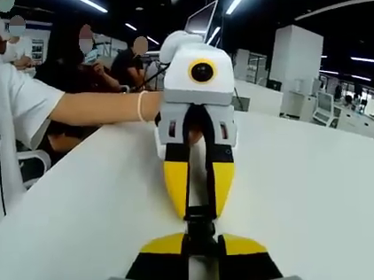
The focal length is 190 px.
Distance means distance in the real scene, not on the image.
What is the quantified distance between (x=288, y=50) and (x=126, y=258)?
501.4cm

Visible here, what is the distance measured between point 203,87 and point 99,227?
167 mm

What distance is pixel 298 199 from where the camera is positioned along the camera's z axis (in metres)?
0.178

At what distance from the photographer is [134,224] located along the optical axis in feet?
0.462

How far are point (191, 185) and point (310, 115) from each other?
3691 mm

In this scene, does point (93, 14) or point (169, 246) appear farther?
point (93, 14)

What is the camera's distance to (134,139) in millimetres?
310

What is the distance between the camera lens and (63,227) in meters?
0.122

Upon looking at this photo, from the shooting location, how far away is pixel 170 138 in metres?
0.183

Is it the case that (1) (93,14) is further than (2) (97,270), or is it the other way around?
(1) (93,14)

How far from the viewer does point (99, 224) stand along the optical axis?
0.134 metres

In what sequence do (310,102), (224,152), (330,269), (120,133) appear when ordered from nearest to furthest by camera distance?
1. (330,269)
2. (224,152)
3. (120,133)
4. (310,102)

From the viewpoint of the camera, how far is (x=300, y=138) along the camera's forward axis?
1.288 feet

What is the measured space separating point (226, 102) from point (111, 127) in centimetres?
24.9

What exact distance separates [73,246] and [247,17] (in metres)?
5.722

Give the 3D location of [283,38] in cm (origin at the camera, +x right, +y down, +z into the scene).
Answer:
(248.4, -281.5, 401.0)

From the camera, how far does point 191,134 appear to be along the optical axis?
0.225 meters

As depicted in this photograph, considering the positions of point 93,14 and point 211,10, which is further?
point 93,14

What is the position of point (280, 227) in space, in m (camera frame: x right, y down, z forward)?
(0.083, 0.079, 0.139)

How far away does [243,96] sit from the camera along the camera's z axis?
6.333 ft

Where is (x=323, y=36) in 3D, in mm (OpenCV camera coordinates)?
(3479, -2884, 3412)

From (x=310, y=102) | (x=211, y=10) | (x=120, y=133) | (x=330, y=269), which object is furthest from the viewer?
(x=310, y=102)

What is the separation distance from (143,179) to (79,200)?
0.078 m
